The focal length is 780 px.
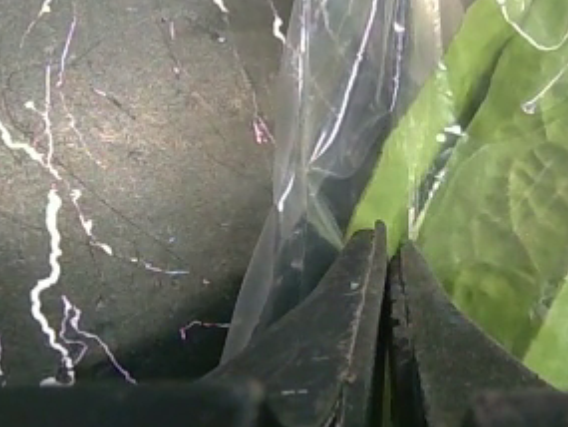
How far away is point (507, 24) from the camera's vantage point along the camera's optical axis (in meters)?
0.155

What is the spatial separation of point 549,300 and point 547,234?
0.012m

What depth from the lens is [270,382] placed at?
8.3 cm

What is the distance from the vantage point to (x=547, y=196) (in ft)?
0.453

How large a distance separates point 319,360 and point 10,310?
84 mm

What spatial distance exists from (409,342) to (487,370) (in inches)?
0.49

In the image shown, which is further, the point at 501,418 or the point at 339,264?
the point at 339,264

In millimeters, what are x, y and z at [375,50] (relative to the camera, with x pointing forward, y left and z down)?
(164, -20, -35)

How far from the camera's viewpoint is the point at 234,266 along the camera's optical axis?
16.8cm

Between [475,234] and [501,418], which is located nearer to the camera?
[501,418]

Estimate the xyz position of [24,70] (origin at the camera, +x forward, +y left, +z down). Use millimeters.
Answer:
(155, 49, -27)

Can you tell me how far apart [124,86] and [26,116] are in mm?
19

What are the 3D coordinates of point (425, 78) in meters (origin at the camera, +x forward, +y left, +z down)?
(0.157, -0.029, -0.028)

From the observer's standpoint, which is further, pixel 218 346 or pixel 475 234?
pixel 218 346

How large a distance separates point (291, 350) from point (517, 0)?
99 millimetres

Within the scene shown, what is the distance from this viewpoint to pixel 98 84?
0.160 metres

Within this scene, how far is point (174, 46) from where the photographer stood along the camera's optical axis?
0.166 m

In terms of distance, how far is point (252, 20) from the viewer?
0.172 meters

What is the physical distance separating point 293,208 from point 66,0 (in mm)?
62

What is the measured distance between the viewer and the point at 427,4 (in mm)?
162

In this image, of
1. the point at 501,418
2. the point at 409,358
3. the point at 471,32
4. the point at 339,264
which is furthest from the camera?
the point at 471,32

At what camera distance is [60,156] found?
157 mm

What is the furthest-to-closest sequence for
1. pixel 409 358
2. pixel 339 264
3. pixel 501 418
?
pixel 339 264
pixel 409 358
pixel 501 418
